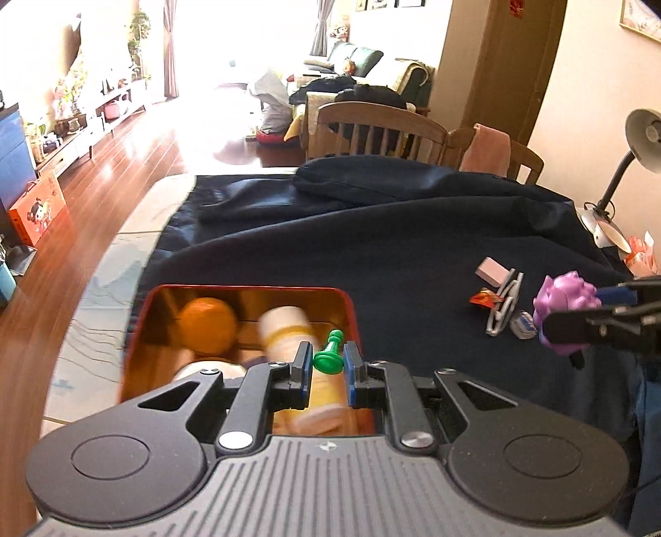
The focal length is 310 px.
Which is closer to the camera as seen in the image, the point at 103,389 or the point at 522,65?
the point at 103,389

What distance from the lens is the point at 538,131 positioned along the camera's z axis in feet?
3.180

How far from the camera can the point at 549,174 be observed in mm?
959

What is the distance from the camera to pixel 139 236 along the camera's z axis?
1.282ft

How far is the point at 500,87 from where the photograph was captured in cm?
172.0

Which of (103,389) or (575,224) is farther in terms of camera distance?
(575,224)

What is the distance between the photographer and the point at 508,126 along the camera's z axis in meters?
1.968

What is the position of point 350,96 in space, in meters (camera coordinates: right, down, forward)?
(0.146, -1.056, 1.607)

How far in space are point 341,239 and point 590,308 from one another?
0.983 feet

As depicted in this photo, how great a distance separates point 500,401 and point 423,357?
0.800 ft

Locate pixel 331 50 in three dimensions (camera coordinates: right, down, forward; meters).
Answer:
(0.075, -3.214, 3.567)

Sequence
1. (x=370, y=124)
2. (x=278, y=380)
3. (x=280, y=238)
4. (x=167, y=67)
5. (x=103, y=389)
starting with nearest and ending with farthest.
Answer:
(x=278, y=380), (x=103, y=389), (x=280, y=238), (x=370, y=124), (x=167, y=67)

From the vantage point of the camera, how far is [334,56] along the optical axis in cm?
327.6

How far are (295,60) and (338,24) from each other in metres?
0.851

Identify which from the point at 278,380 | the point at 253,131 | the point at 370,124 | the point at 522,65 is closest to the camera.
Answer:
the point at 278,380

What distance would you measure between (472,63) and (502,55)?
28.9 cm

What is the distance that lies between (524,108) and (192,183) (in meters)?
2.574

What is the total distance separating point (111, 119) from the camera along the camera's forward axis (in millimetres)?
2474

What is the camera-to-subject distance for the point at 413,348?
312 mm

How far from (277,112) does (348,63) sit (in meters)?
1.056

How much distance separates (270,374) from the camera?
0.319 ft

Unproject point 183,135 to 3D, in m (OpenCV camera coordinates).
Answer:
(-1.410, -1.382, 2.606)
